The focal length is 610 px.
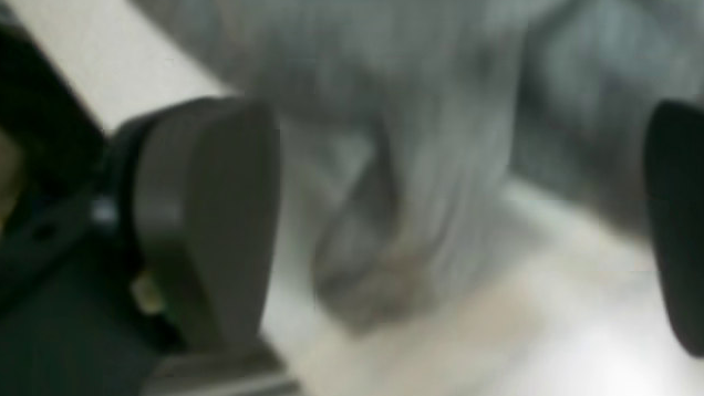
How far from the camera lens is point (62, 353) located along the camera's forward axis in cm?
7.1

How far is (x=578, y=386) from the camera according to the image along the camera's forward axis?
0.172 meters

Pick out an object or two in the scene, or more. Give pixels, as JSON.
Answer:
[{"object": "shirt", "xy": [414, 197]}]

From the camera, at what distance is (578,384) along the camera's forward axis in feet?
0.565

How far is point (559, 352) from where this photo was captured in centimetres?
17.5

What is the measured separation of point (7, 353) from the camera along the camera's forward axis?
0.064 meters

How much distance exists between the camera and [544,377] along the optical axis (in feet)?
0.586
